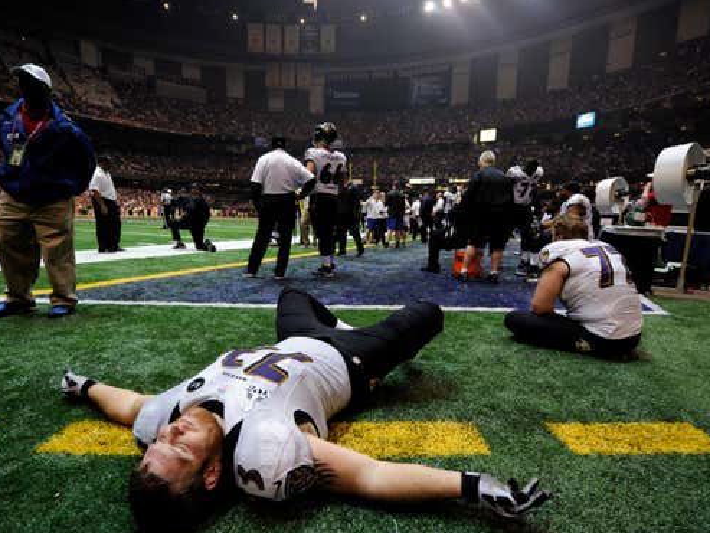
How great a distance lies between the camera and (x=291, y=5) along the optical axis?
131ft

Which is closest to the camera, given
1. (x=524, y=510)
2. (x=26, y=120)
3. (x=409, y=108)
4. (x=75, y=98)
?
(x=524, y=510)

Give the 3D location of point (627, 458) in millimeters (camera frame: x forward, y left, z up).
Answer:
(1462, -1017, -721)

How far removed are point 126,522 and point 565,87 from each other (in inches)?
1575

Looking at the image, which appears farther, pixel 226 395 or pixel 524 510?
pixel 226 395

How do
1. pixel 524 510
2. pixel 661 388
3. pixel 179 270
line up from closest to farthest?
pixel 524 510 < pixel 661 388 < pixel 179 270

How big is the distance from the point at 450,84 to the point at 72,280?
4306 cm

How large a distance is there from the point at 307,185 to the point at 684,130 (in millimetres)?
29920

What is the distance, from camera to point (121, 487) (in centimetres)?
127

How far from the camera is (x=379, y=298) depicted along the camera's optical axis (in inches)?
164

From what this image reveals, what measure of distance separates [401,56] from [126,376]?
151 feet

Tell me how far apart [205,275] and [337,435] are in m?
4.14

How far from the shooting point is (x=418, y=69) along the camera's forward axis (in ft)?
137

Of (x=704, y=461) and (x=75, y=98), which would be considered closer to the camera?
(x=704, y=461)

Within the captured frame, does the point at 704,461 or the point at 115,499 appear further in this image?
the point at 704,461

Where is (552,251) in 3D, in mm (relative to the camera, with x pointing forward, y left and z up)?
(2692, -1332, 98)

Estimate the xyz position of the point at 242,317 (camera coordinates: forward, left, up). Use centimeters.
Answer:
(324, 92, -42)

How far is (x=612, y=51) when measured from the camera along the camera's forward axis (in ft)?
100

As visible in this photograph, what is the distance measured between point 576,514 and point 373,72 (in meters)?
47.9

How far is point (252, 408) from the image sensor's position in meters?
1.27

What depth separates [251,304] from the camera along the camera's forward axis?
3698mm

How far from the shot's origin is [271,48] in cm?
4250

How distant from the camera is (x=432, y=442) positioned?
5.07 feet
